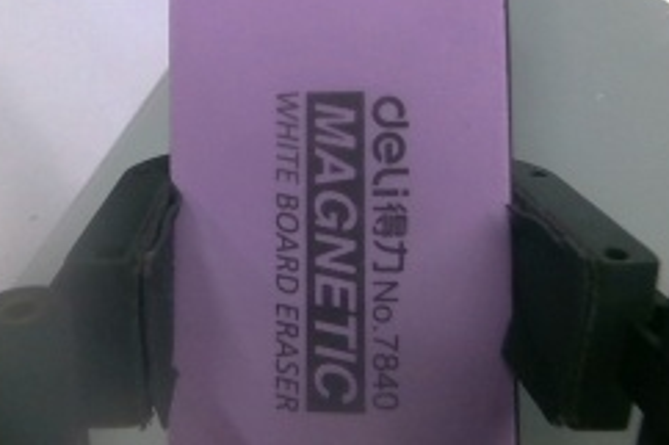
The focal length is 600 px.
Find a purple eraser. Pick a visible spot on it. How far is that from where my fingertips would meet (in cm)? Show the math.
Where the fingertips would meet: at (325, 209), depth ≈ 11.2 cm
Purple eraser: at (346, 391), depth ≈ 8.7 cm
Ahead = object depth - fingertip depth = 8.7 - 11.2 = -2.5 cm
Right of the fingertips ≈ 0.1 cm
Down from the fingertips ≈ 2.5 cm
Distance = √(ahead² + right² + down²) = √((-2.5)² + 0.1² + 2.5²) = 3.5 cm
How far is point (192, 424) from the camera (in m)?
0.090
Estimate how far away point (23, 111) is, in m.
0.280
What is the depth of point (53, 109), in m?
0.287
